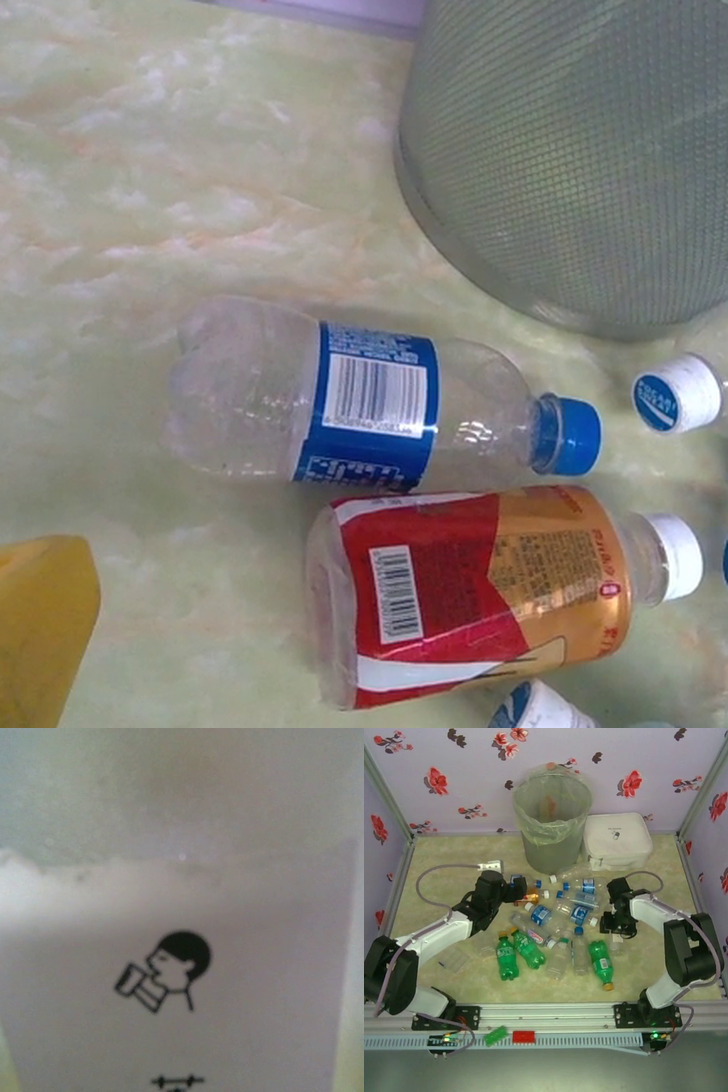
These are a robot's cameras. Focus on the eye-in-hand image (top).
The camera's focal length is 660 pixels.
- How far should the jaws open to grab the red-orange labelled bottle at pixel (x=481, y=594)? Report lengths in meters. Return JSON.
- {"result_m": 0.053}
- What's the biggest dimension of the red-orange labelled bottle at pixel (x=481, y=594)? Report lengths in meters. Return JSON.
- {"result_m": 0.136}
- distance camera the red-orange labelled bottle at pixel (x=481, y=594)
Report lengths in meters. Return JSON.
- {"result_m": 0.188}
